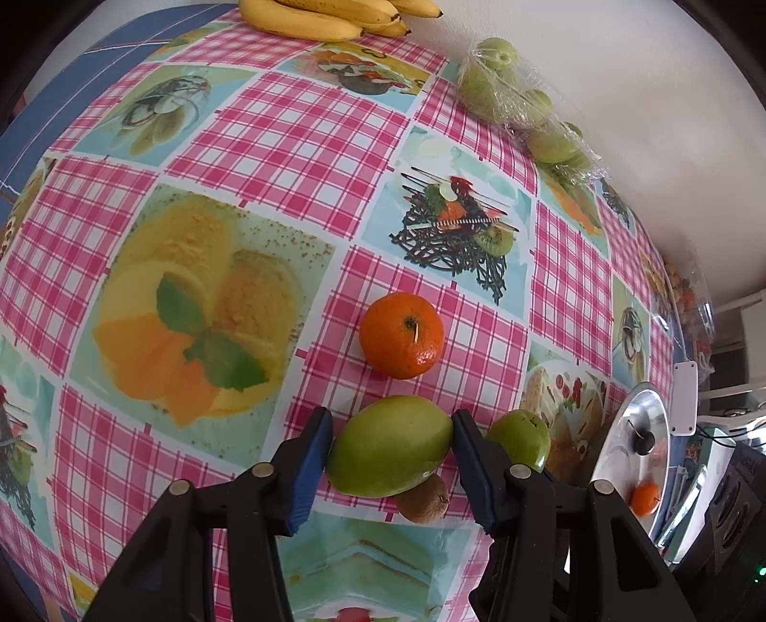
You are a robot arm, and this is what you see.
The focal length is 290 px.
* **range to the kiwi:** 11.5 cm
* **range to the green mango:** 9.8 cm
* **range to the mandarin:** 11.6 cm
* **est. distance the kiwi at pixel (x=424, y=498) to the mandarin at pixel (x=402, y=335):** 7.2 cm
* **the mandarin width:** 3.7 cm
